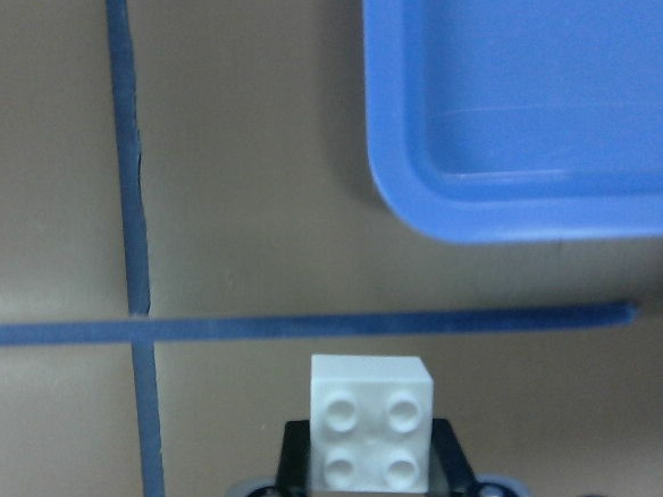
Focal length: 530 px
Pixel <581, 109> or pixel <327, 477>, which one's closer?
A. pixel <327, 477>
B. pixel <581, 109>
A
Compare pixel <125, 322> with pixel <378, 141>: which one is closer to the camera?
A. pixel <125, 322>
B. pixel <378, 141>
B
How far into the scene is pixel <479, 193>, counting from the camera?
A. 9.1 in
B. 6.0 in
A
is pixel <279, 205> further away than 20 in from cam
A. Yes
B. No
B
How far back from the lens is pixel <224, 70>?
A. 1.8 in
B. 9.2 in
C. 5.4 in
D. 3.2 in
B
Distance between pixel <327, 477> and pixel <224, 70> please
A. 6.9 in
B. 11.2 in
A
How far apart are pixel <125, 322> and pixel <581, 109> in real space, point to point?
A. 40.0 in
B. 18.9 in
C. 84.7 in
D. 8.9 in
D
